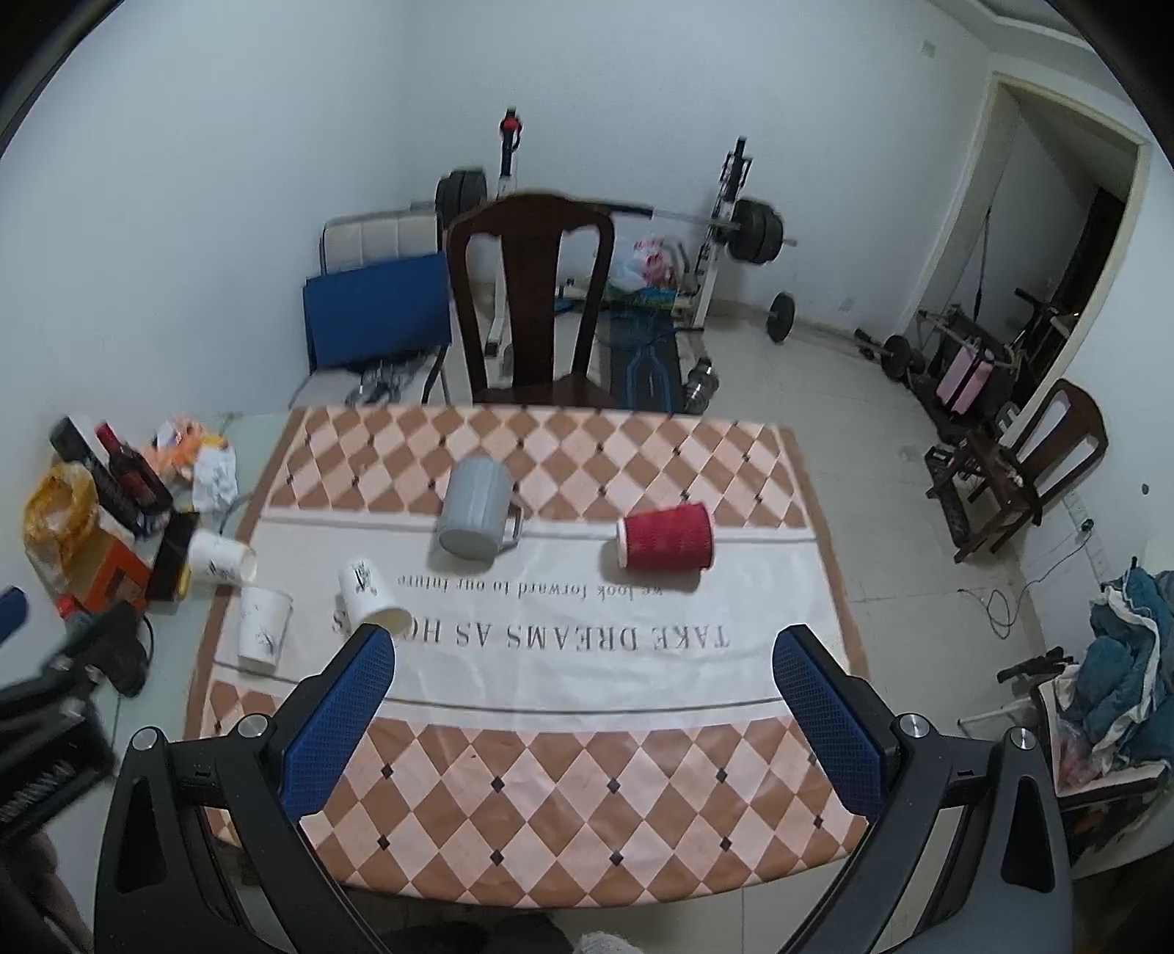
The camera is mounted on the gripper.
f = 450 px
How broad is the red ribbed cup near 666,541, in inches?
3.1 in
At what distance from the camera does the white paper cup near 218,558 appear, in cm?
46.1 cm
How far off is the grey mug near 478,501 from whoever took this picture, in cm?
54.6 cm
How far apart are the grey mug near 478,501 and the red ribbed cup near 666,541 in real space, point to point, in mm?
237 mm
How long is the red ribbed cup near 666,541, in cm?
12.0 cm
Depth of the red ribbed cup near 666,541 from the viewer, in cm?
54.7 cm
